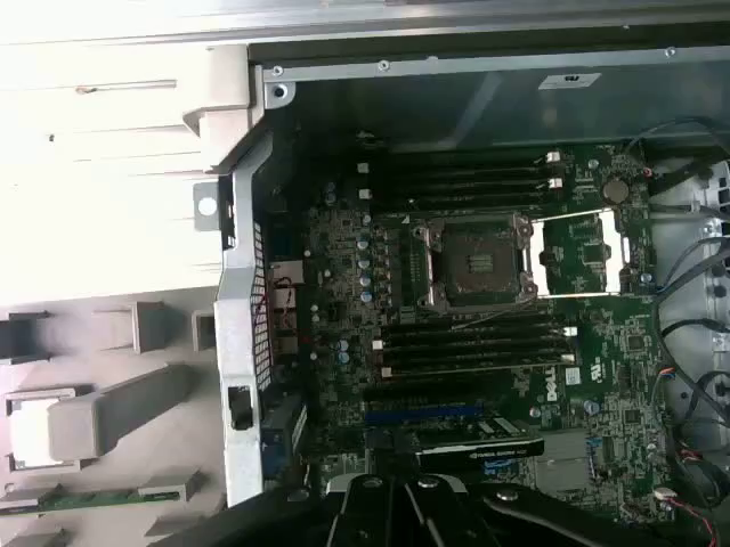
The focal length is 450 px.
Input: How much farther away does the surface at 510,456 sit than the surface at 487,496?
1: 17.7 cm
2: 12.0 cm
3: 8.1 cm
4: 5.5 cm
Output: 1
Input: How far back from the lens is the graphics card at 502,448?
1: 28.6 cm
2: 56.1 cm
Output: 1
Input: Not the pixel distance, the real one: how far is the graphics card at 502,448 from the surface at 156,140?
1: 104.7 cm
2: 35.7 cm
3: 61.1 cm
Output: 2
Input: Where along the depth axis is the surface at 240,419, counting from the camera?
1: 88.6 cm
2: 20.3 cm
3: 33.2 cm
4: 54.2 cm
Output: 2
Input: please estimate depth for the surface at 282,303
1: 65.2 cm
2: 32.9 cm
3: 16.6 cm
4: 129.0 cm
Output: 2
Input: What's the range from the camera to the surface at 212,524?
1: 20.9 cm
2: 9.6 cm
3: 45.6 cm
4: 4.4 cm
Output: 2
Input: What's the distance from my viewpoint to the surface at 310,58?
1: 11.1 cm
2: 3.0 cm
3: 21.2 cm
4: 5.8 cm
Output: 3
Input: Quick one: depth of the surface at 156,140?
1: 37.6 cm
2: 81.3 cm
Output: 1
